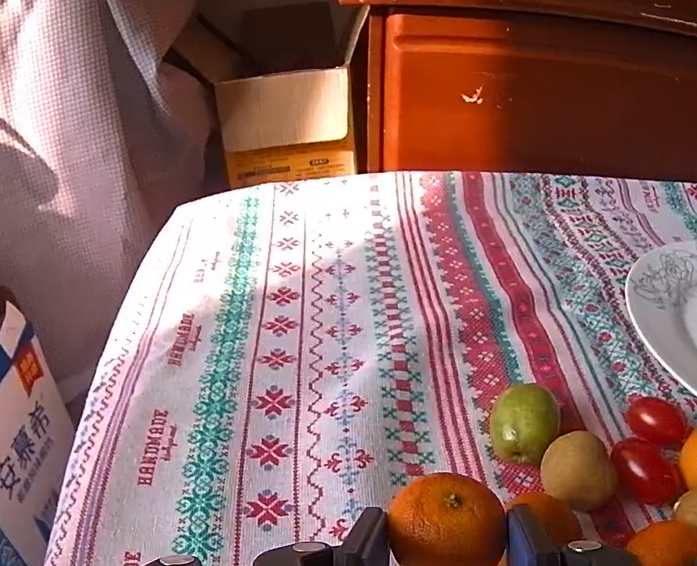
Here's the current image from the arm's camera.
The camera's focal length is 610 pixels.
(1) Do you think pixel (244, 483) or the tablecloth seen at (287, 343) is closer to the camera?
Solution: pixel (244, 483)
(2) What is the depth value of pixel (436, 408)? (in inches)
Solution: 9.9 inches
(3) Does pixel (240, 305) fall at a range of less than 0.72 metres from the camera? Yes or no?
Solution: yes
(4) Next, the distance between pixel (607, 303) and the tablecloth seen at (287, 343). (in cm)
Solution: 17.0 centimetres
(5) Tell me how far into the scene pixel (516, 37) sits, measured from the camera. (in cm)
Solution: 39.3 centimetres
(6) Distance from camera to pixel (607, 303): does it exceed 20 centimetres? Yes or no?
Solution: yes
